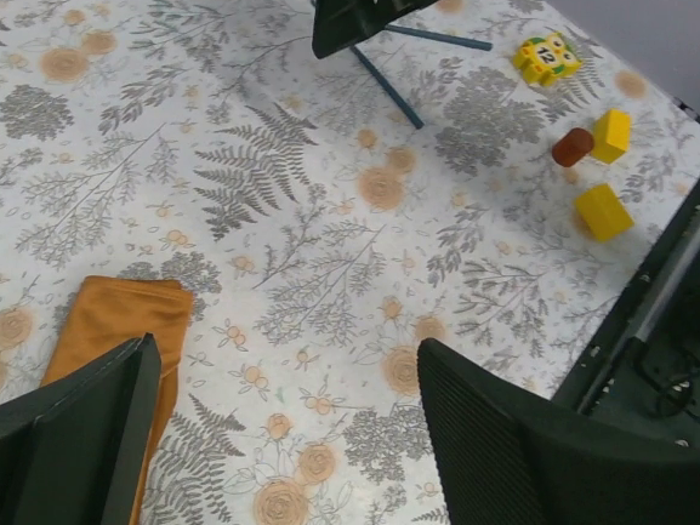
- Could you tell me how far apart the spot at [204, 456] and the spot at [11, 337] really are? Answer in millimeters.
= 167
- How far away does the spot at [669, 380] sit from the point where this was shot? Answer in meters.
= 0.497
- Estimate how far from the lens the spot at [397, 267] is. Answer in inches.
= 18.6
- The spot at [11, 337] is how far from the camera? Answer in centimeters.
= 35.6
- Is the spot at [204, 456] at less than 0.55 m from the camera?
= yes
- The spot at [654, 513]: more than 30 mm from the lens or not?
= yes
